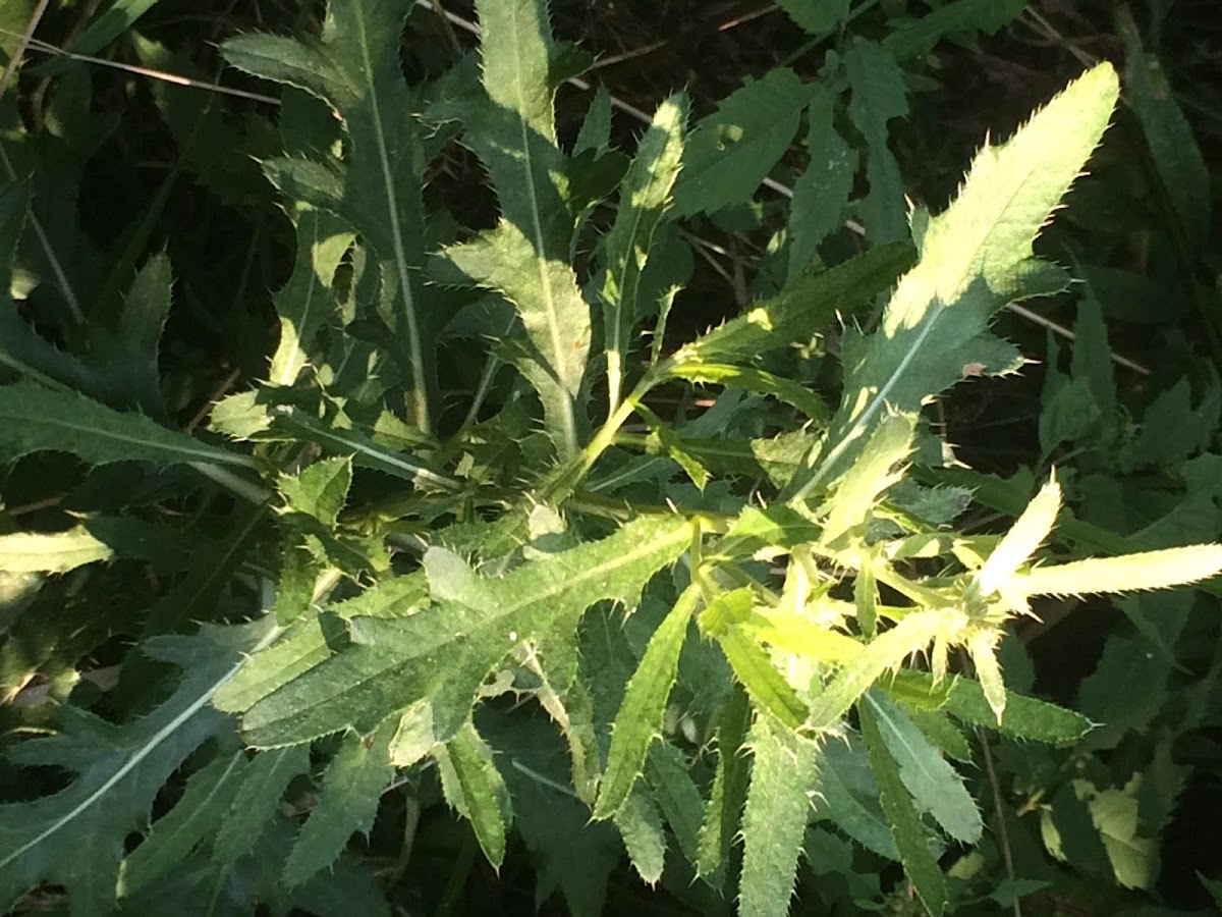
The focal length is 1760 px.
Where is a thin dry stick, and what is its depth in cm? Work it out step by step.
Position in the image: (147, 72)
Edge pixels: (30, 45), (279, 102)
Size in the image = √((279 − 30)² + (102 − 45)²) = 255 px
True size ≈ 7.5 cm
Depth = focal length × true size / size in the image = 1760 × 7.5 / 255 = 51.8 cm
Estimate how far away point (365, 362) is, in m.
0.486
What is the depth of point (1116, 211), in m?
0.639
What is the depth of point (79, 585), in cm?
52.0
